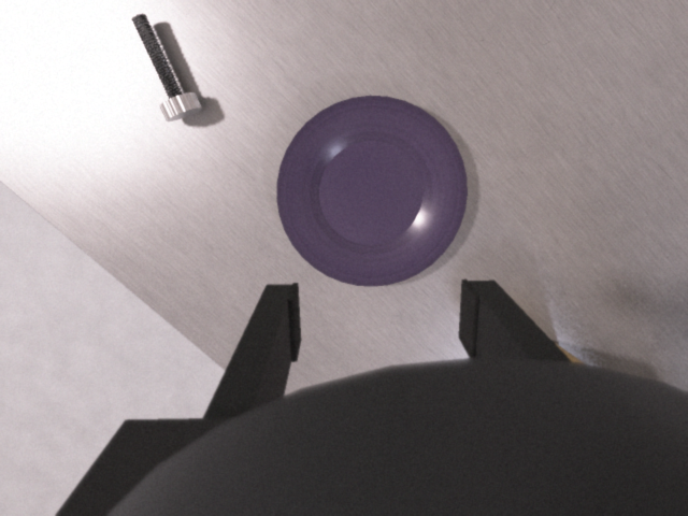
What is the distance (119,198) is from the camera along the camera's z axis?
0.39 m

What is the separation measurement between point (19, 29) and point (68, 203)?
0.14m

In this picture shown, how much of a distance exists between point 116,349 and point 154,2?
100.4cm

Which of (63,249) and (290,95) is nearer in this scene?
(290,95)

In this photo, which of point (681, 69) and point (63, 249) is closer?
point (681, 69)

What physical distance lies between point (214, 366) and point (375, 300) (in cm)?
86.1

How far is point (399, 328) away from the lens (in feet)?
1.36

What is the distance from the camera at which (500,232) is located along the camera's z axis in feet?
1.27

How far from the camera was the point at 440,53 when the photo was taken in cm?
35.1

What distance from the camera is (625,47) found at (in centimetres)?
34.8

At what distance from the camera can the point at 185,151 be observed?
1.229 ft

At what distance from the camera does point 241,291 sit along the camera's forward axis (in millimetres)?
407

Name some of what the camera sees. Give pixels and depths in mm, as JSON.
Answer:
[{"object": "bolt", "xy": [176, 100], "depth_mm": 338}, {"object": "plate", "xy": [372, 190], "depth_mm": 377}]

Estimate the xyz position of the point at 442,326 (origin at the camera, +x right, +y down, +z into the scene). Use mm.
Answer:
(89, 62, 413)

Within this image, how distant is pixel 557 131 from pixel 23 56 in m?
0.43

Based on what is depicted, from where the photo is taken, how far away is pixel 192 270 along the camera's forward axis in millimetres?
402

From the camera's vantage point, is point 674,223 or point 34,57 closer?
point 34,57

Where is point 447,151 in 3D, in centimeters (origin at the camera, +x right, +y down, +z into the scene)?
(8.1, -8.4, 35.7)
